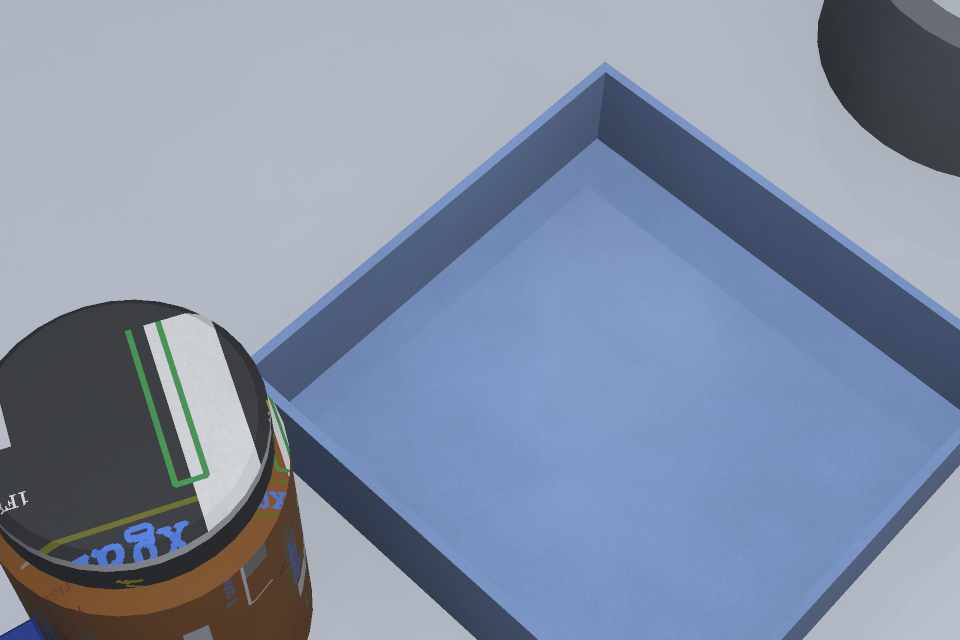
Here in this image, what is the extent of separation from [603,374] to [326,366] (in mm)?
70

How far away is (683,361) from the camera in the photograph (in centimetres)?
43.6

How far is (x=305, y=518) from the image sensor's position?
414mm

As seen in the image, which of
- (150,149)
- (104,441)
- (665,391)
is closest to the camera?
(104,441)

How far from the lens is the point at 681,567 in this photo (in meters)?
0.41

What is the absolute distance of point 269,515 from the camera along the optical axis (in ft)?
1.07

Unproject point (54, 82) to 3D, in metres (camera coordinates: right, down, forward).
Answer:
(-0.120, -0.067, 0.483)

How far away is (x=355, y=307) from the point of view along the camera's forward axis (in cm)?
42.2

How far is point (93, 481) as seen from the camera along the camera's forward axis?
31.0 cm

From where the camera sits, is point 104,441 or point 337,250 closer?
point 104,441

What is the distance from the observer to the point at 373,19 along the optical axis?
498 millimetres

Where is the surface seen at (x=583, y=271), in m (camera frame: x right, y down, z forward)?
(0.027, -0.013, 0.450)

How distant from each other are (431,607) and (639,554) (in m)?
0.05

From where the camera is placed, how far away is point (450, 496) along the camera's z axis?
0.41m

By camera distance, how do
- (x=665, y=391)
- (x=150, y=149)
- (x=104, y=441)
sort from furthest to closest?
(x=150, y=149)
(x=665, y=391)
(x=104, y=441)

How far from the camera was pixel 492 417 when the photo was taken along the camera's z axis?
0.43m

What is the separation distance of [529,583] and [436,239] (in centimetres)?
9.1

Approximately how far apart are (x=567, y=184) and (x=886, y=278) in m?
0.09

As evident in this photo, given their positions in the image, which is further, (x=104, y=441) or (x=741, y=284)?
(x=741, y=284)

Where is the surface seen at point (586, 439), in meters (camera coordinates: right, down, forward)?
(0.026, 0.030, 0.424)

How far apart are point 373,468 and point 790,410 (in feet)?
0.35

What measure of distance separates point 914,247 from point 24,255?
0.24 meters
